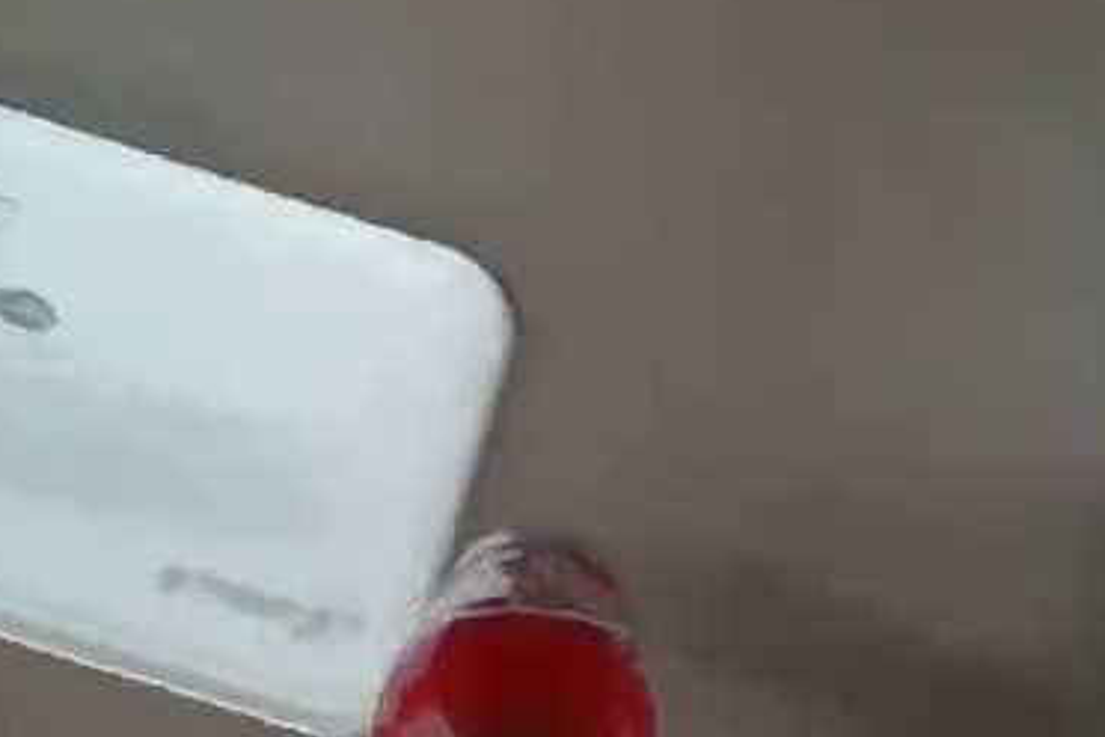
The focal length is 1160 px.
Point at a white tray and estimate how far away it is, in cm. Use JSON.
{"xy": [123, 411], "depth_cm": 50.0}
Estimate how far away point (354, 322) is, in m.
0.486
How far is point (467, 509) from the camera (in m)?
0.505
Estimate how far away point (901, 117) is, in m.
0.465
